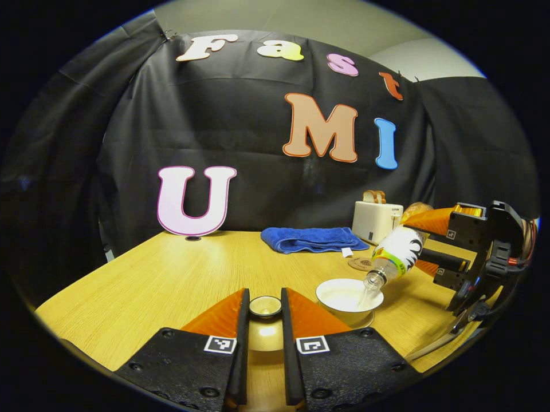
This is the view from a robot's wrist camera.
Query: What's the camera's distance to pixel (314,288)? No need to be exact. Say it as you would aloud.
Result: twenty-nine centimetres
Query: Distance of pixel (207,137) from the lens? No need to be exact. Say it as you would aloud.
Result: sixty-one centimetres
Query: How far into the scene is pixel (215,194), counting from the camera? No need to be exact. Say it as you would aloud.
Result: sixty-four centimetres
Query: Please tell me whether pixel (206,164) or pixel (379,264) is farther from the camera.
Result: pixel (206,164)
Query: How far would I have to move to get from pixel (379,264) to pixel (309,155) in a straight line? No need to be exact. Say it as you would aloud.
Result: fifty-nine centimetres
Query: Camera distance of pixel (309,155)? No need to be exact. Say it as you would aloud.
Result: sixty-nine centimetres
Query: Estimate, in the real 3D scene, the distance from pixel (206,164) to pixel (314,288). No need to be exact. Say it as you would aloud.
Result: fifty-seven centimetres
